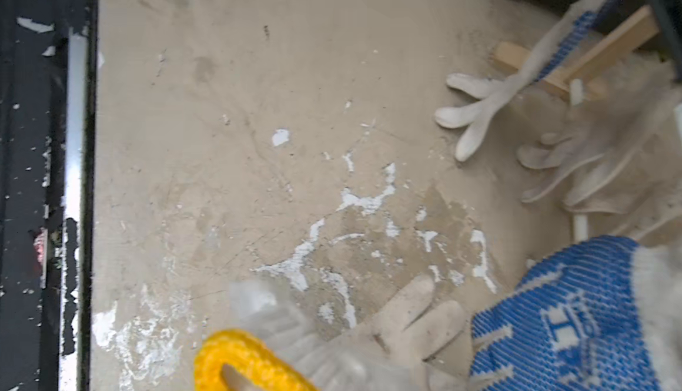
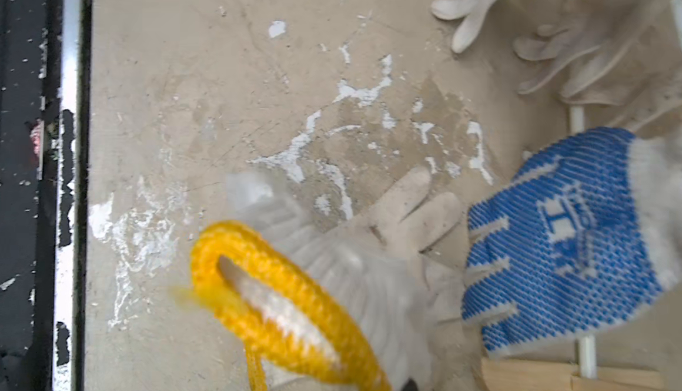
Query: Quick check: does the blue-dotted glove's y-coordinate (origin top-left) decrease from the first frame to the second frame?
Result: yes
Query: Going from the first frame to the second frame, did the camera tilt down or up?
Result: down
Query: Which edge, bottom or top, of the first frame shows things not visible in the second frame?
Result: top
